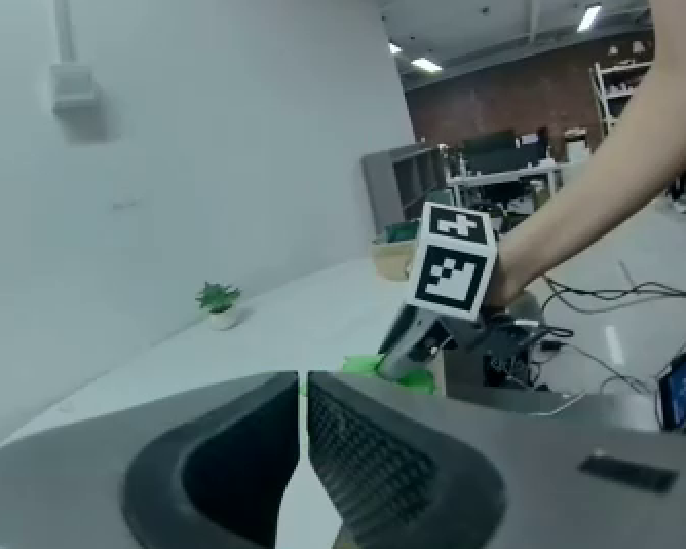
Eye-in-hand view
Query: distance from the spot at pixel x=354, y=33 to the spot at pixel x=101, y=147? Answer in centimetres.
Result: 146.5
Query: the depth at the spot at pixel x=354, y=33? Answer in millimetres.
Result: 1349
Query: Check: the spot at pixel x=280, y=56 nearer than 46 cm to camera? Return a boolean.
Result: false
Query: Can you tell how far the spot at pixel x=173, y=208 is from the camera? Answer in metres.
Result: 0.637
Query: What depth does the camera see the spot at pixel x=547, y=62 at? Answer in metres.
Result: 3.887
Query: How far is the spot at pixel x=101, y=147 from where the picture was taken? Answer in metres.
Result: 0.483
